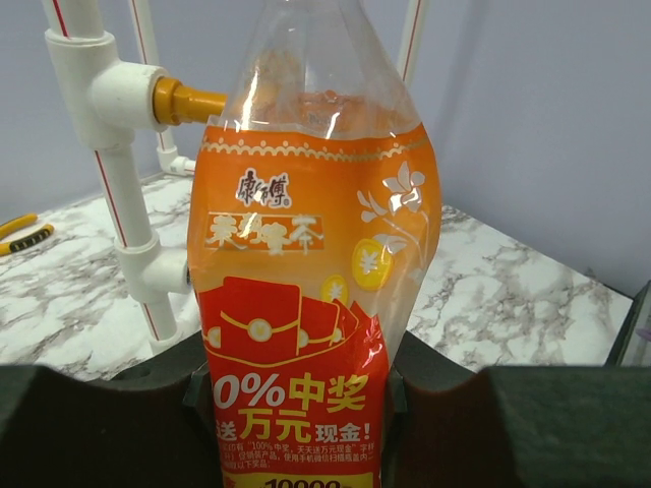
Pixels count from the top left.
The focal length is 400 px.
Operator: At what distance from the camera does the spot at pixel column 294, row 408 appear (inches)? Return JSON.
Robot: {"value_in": 3.0}
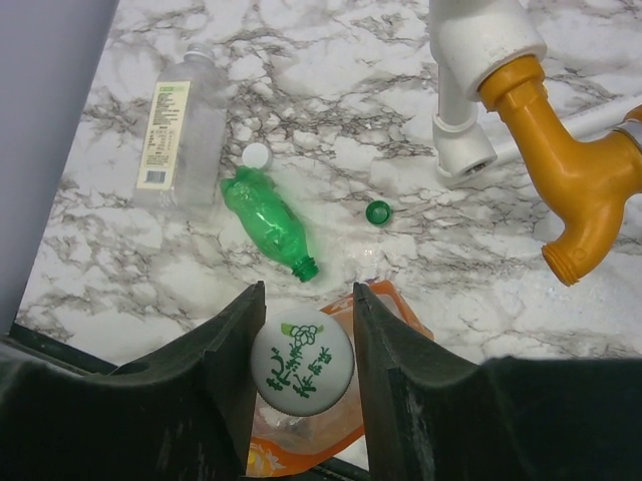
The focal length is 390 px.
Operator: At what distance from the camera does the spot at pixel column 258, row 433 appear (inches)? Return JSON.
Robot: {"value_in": 6.0}
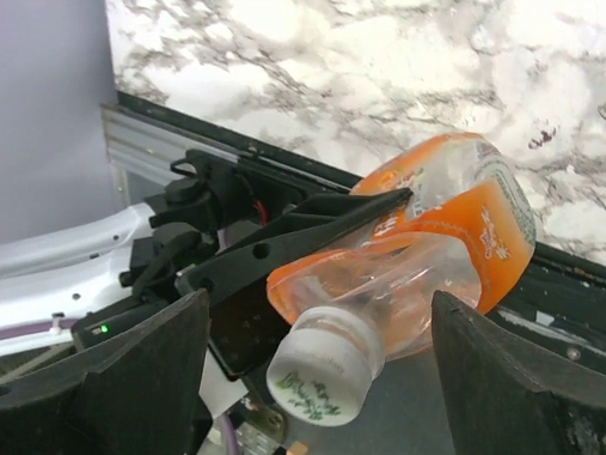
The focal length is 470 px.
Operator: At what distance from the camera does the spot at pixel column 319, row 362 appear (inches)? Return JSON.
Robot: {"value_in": 5.0}
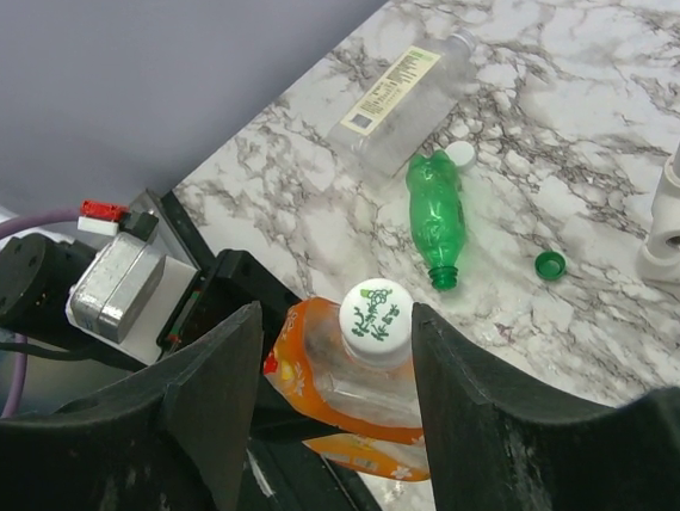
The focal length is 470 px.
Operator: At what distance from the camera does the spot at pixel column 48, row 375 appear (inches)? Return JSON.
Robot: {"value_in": 27.2}
